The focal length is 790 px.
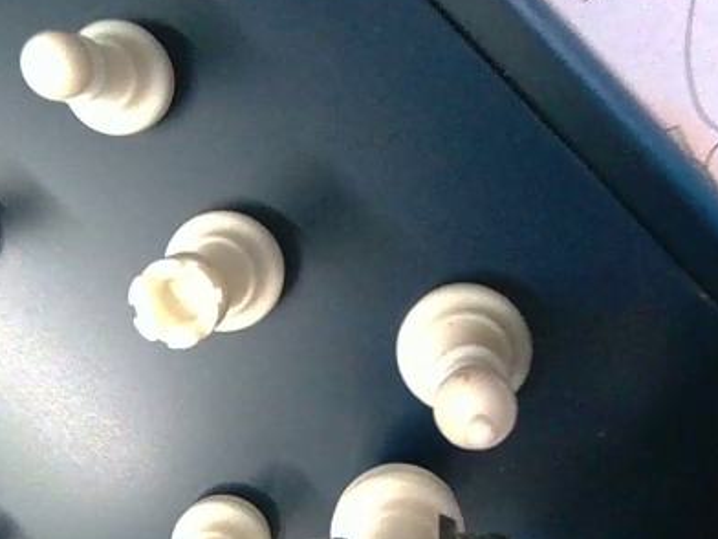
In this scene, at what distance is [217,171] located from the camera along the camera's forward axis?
0.394ft

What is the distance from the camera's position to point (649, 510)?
0.12m

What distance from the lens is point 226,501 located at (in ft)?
0.41

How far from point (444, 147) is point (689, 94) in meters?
0.04

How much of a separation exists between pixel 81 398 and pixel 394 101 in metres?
0.07

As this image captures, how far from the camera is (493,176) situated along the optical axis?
11.6 centimetres

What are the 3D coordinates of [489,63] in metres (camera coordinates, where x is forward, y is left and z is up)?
(0.114, -0.019, 0.030)

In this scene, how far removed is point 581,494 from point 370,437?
0.115ft

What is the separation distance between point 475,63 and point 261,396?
61mm

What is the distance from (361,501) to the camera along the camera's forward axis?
113 mm

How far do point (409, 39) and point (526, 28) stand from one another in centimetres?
1.7

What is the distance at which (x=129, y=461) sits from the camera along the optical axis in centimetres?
12.9

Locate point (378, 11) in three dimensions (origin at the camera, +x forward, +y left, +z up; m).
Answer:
(0.114, -0.003, 0.037)

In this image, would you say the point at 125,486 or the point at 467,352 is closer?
the point at 467,352

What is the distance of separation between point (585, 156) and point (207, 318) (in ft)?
0.19

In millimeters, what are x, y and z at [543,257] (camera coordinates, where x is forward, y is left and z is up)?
(118, -28, 2)

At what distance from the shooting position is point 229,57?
11.7cm

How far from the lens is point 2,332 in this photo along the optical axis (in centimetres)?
12.8

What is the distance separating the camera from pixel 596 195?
116 millimetres
